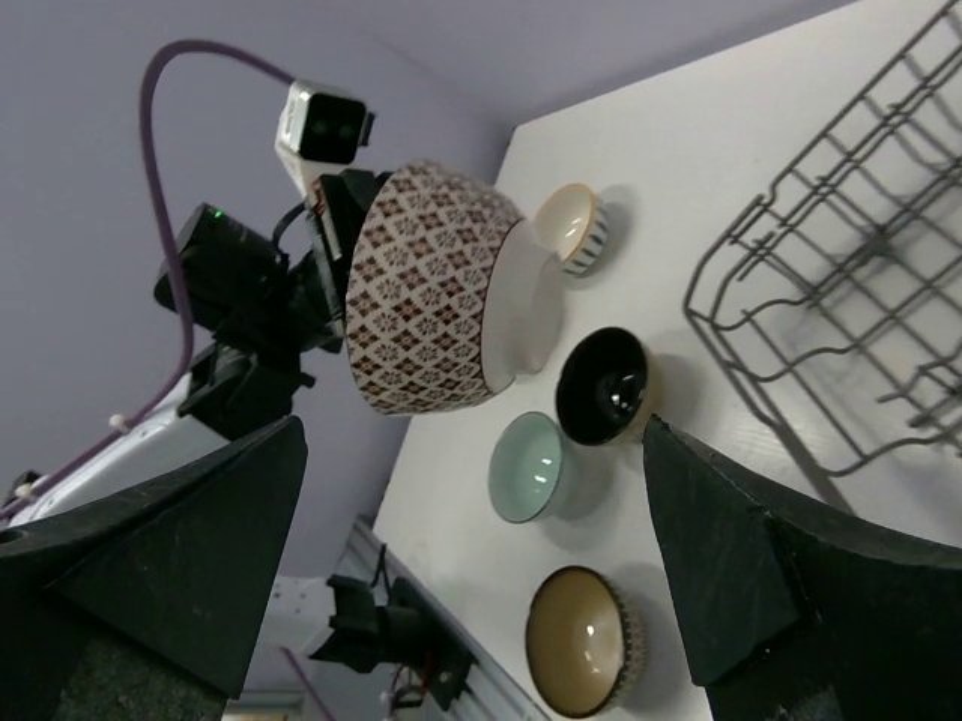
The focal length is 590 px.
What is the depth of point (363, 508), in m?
0.984
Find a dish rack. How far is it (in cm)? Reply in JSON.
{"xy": [822, 301], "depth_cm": 45.3}
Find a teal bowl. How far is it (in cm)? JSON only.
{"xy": [529, 472], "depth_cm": 62.7}
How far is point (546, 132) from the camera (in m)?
0.890
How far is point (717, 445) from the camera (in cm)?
49.0
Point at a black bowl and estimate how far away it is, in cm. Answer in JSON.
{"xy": [598, 397], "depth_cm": 58.3}
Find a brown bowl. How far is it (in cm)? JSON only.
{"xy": [582, 631], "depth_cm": 51.6}
